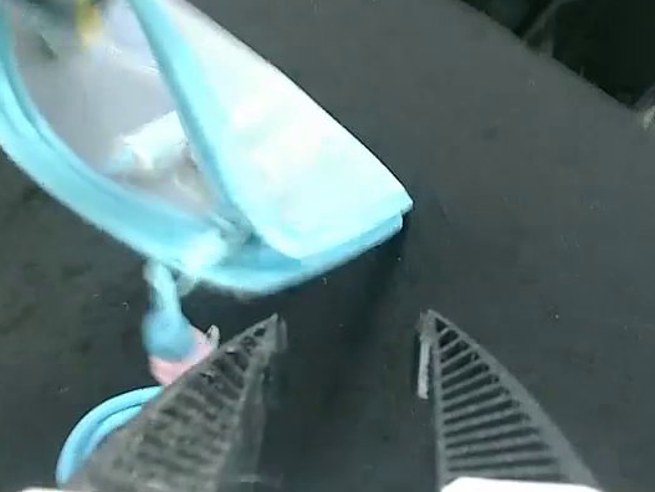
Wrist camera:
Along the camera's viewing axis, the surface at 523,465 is 0.085 metres out.
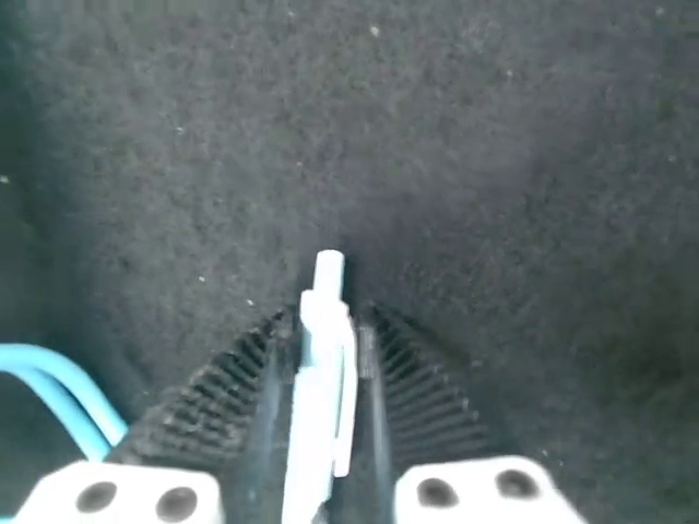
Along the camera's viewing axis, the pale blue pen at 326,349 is 0.121 metres out.
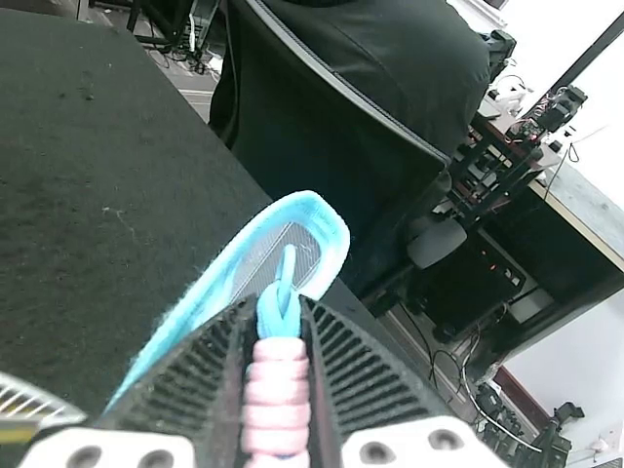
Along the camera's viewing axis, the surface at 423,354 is 1.603 metres out.
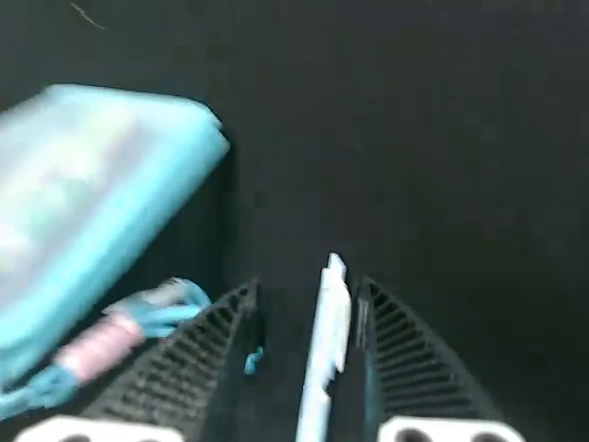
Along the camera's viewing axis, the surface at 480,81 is 0.315 metres out.
